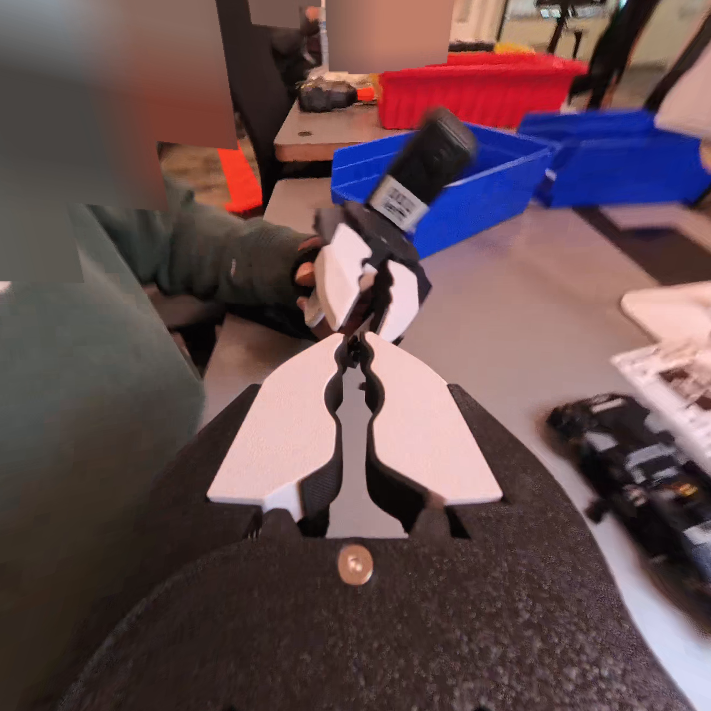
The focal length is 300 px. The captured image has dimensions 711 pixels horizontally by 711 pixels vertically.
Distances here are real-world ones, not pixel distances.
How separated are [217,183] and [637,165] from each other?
2924 mm

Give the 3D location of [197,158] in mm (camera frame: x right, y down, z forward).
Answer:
(-1604, -1998, 3029)

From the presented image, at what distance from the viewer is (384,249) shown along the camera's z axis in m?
0.221

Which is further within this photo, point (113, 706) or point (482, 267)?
point (482, 267)

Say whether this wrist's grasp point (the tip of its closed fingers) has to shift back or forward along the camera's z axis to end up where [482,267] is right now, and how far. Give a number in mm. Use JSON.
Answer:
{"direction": "forward", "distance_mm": 280}

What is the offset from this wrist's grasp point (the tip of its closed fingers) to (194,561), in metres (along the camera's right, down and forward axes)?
(-0.028, 0.045, -0.091)

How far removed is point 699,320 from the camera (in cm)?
33.9

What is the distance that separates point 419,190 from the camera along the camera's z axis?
0.227 metres

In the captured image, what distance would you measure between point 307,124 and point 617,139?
2.240ft

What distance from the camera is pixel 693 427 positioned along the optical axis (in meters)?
0.257

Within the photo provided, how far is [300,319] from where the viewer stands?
0.346m

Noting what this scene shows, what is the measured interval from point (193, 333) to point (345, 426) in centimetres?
30.4

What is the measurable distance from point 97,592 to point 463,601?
0.741 feet

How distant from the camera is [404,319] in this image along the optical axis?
0.173 metres

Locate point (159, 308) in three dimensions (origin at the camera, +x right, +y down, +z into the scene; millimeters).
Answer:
(-292, -70, 445)

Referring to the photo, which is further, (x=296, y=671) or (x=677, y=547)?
(x=677, y=547)

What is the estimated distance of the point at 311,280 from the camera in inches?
7.57

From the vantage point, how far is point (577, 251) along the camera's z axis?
0.449 m

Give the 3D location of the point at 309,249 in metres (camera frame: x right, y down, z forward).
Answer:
(-0.031, -0.073, 0.204)

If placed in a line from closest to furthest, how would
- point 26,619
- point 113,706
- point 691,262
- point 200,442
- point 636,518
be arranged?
point 113,706
point 200,442
point 26,619
point 636,518
point 691,262

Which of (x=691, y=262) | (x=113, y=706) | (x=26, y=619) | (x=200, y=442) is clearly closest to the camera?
(x=113, y=706)

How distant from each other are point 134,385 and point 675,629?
369 mm

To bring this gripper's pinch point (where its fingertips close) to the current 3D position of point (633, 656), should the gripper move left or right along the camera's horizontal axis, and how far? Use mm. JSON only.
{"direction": "right", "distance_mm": 40}

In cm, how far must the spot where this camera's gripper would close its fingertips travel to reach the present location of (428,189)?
15.1

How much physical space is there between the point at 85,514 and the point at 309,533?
13.4cm

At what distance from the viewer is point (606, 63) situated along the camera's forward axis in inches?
96.36
